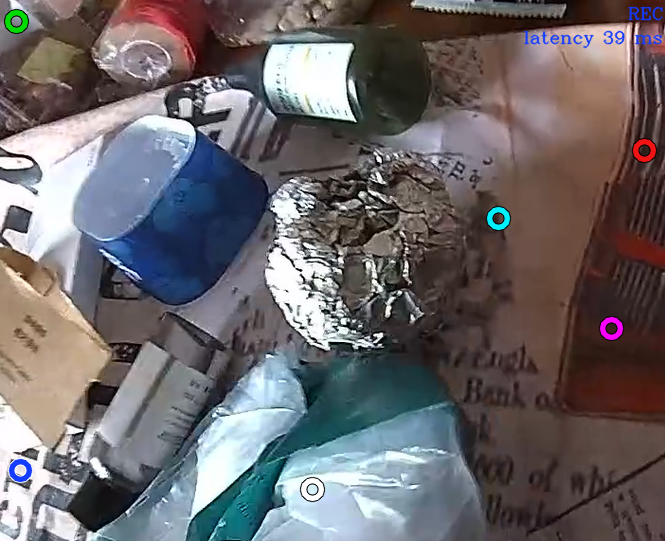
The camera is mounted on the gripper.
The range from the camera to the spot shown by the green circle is 26.9 centimetres.
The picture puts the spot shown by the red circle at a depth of 17.0 centimetres.
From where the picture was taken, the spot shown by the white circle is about 10.2 centimetres away.
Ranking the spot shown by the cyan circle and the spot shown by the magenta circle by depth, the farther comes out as the spot shown by the cyan circle.
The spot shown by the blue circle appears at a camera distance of 22.7 centimetres.
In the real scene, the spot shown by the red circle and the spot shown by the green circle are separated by 30.5 centimetres, point to point.
